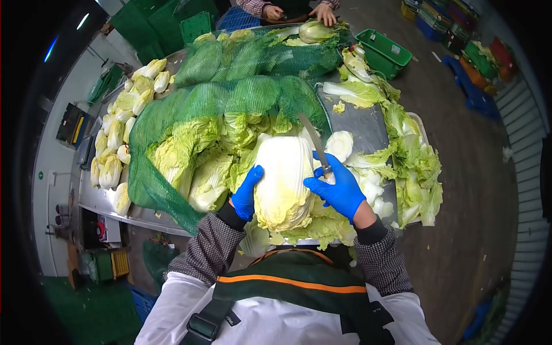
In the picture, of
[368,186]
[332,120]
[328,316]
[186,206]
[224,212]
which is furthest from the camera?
[332,120]

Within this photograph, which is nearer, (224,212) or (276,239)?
(224,212)

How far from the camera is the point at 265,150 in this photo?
307mm

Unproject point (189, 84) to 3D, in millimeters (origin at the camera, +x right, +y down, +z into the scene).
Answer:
(-404, -391, 566)

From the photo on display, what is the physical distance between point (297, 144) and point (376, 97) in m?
0.489

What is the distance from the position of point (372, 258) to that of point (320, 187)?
6.68 inches

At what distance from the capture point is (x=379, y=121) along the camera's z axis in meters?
0.566

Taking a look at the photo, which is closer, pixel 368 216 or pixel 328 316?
pixel 328 316

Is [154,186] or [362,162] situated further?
[362,162]

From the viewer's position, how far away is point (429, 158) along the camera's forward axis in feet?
1.925

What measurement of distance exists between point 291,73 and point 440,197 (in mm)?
906

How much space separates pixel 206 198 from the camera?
0.477 meters

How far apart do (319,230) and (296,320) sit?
309 millimetres

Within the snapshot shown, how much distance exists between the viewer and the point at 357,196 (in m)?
0.283

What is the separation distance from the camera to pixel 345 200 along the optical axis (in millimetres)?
279

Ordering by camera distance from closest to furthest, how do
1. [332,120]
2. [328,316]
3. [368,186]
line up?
[328,316] → [368,186] → [332,120]

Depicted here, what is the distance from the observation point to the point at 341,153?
502mm

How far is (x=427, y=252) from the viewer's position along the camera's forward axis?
3.192 ft

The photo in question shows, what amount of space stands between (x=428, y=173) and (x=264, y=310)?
28.42 inches

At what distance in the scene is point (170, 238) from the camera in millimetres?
1530

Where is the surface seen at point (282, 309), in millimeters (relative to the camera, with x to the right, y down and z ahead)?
(-6, 176, 191)

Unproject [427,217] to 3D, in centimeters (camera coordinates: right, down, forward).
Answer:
(67.3, 18.5, 63.2)

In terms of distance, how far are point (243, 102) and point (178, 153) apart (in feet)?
0.744
